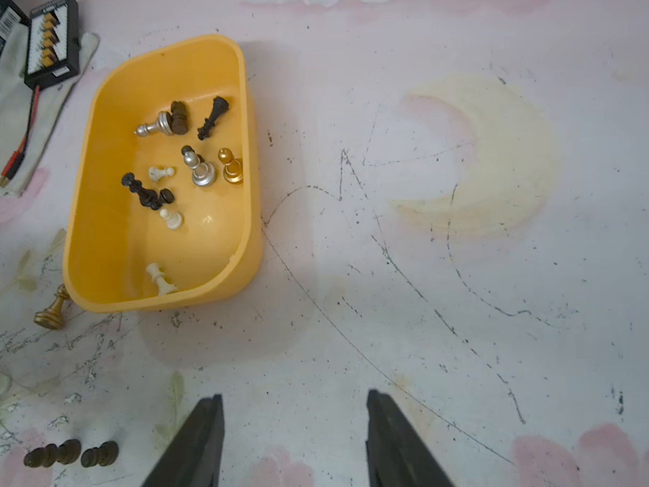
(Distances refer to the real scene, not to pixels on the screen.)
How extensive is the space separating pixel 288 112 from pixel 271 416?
264mm

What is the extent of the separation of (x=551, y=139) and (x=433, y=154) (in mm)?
93

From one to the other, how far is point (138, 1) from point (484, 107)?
19.13 inches

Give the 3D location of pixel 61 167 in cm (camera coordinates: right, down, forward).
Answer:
(-31.7, -8.5, 39.5)

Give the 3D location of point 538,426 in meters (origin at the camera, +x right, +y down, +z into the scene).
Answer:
(0.134, 0.107, 0.254)

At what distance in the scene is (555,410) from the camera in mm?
255

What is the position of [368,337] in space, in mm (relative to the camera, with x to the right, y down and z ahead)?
(31, 66, 285)

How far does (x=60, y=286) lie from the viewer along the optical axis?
12.95 inches

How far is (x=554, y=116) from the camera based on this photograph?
1.039 ft

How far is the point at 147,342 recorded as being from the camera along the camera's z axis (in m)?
0.311

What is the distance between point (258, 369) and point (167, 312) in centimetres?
9.9

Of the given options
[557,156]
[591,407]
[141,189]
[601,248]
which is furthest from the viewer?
[141,189]

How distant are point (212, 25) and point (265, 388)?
40.3 centimetres

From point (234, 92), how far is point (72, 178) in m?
0.215

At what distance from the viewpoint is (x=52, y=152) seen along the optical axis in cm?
40.4

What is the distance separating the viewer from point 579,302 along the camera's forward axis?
27.2 cm

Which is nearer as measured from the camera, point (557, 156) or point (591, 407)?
point (591, 407)

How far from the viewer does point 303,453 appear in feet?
0.877

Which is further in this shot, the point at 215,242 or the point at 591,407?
the point at 215,242

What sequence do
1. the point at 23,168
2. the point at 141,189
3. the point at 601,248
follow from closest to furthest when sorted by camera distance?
the point at 601,248
the point at 141,189
the point at 23,168

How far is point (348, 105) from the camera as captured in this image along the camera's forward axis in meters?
0.355

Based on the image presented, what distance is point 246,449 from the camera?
0.897 ft

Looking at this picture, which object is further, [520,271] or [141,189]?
[141,189]
